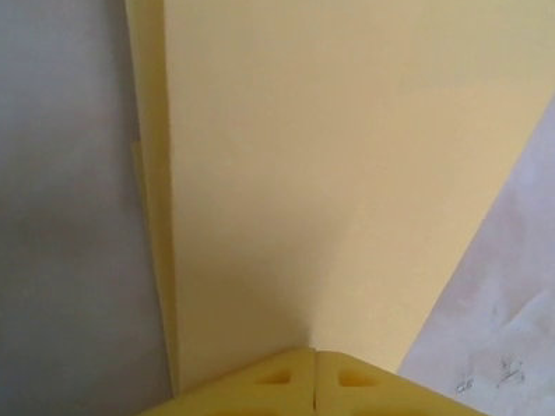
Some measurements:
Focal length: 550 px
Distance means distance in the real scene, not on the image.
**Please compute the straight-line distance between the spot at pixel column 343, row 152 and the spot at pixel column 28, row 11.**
0.049m.

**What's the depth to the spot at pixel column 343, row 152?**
0.089m.

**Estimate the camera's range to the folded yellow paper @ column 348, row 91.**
0.087m.

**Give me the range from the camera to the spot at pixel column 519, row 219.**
0.118m.

